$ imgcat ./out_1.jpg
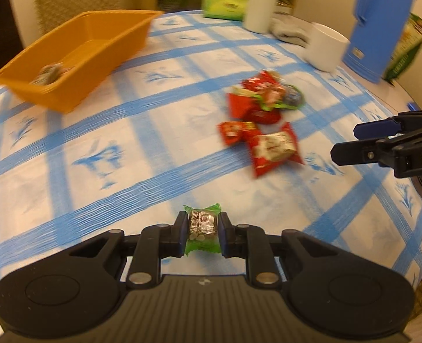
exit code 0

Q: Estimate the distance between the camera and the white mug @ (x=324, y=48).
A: 32.5 centimetres
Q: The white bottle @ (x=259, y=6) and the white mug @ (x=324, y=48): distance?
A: 18.6 centimetres
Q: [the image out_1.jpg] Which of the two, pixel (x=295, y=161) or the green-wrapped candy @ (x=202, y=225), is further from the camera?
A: pixel (x=295, y=161)
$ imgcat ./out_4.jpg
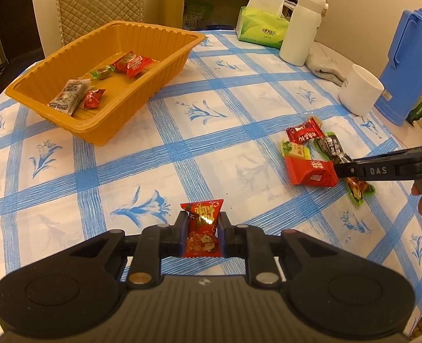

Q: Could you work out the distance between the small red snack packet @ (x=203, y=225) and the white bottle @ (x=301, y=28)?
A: 46.0 centimetres
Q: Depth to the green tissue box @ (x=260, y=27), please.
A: 43.7 centimetres
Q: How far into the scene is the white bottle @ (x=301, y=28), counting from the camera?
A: 36.8 centimetres
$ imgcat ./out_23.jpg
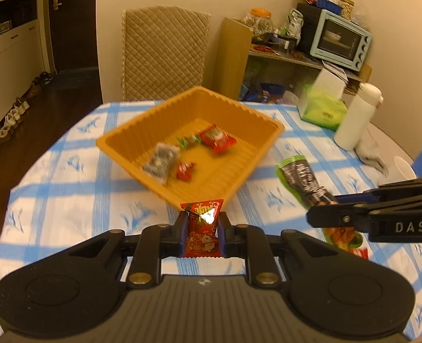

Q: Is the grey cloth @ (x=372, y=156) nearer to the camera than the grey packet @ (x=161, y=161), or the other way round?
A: the grey packet
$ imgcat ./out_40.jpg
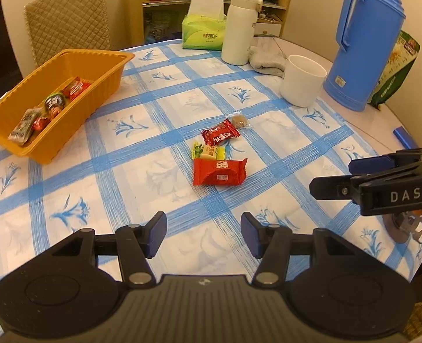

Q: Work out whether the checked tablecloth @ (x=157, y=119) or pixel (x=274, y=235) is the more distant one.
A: the checked tablecloth @ (x=157, y=119)
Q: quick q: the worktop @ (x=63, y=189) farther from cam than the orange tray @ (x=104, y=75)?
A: nope
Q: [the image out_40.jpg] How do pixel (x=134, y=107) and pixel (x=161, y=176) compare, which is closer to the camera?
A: pixel (x=161, y=176)
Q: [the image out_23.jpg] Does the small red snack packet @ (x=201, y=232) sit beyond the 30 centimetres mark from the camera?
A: nope
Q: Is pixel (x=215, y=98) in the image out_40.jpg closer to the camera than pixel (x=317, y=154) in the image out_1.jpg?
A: nope
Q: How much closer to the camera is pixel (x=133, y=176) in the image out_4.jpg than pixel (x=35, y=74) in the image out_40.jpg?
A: 7.8 centimetres
